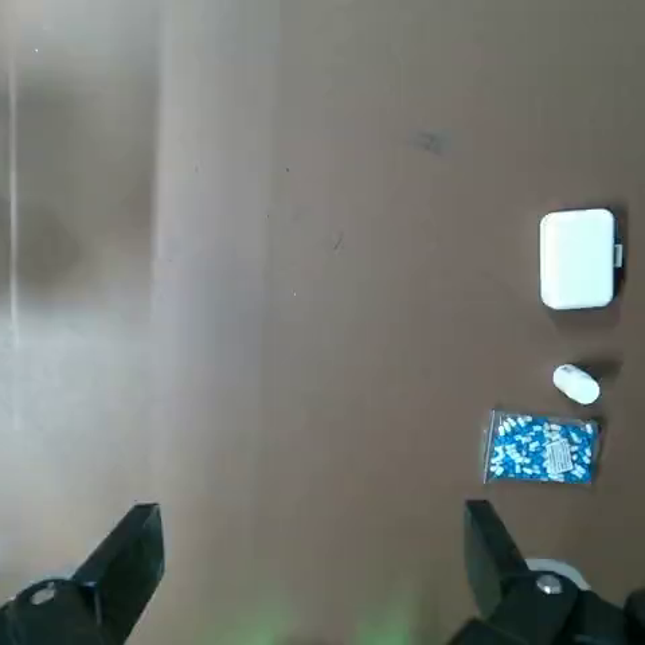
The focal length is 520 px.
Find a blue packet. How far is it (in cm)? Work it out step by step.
Pixel: (527, 446)
Endpoints: (485, 445), (595, 453)
Size in the image = sqrt((595 - 485)^2 + (453 - 445)^2) = 110 px
True size ≈ 13.6 cm
Distance from the camera = focal length * true size / size in the image = 520 * 13.6 / 110 = 64.3 cm
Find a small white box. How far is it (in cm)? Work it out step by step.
Pixel: (581, 254)
Endpoints: (580, 210), (580, 308)
Size in the image = 308 - 210 = 98 px
True size ≈ 10.7 cm
Distance from the camera = focal length * true size / size in the image = 520 * 10.7 / 98 = 56.8 cm
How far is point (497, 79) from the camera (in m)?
0.567
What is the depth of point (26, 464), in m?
0.652
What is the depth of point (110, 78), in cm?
56.7
